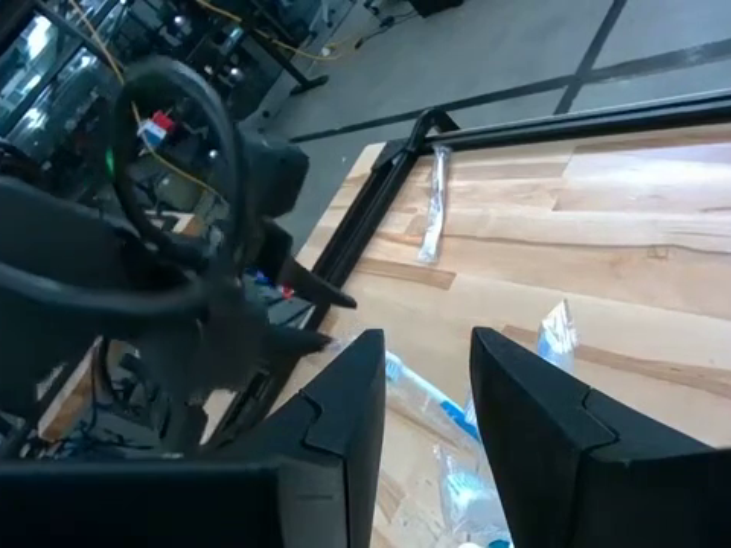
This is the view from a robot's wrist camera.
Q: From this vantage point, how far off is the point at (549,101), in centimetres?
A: ~210.4 centimetres.
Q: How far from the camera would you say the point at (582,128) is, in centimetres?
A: ~52.3 centimetres.
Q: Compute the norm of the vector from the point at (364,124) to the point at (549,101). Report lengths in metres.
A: ~1.542 metres.
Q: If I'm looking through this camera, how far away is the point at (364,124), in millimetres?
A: ~3393 millimetres.
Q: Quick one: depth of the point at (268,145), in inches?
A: ~10.2 inches.
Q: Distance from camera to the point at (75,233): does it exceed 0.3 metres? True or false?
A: False.
